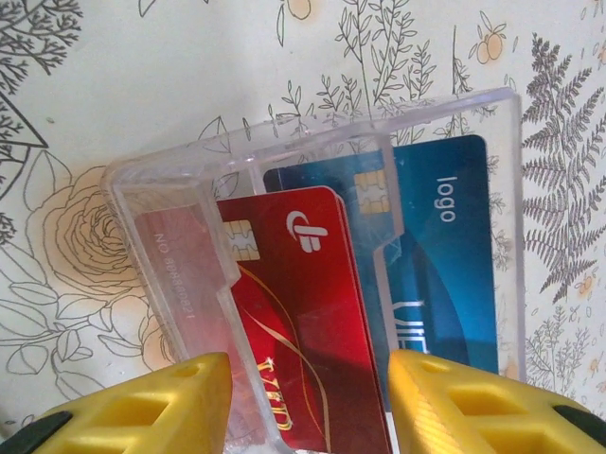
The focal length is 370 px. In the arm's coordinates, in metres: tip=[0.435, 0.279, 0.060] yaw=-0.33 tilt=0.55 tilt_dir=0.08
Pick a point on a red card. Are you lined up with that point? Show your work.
Red card: at (297, 292)
Going straight down, the gripper lands at: (310, 367)
Error right in the image ≈ -0.003 m
Error up in the image ≈ 0.021 m
Image right, in the arm's axes = (cos(yaw), sin(yaw)) = (cos(-0.33), sin(-0.33)) = (0.946, -0.324)
Image up, in the arm's axes = (-sin(yaw), cos(yaw)) = (0.324, 0.946)
Move = error right × image right + error up × image up = -0.003 × (0.946, -0.324) + 0.021 × (0.324, 0.946) = (0.004, 0.021) m
New position = tip + move = (0.435, 0.279) + (0.004, 0.021) = (0.439, 0.300) m
Length of the move = √(0.004² + 0.021²) = 0.021 m
Lined up (within 0.02 m)? 0.021 ≥ 0.02, so no
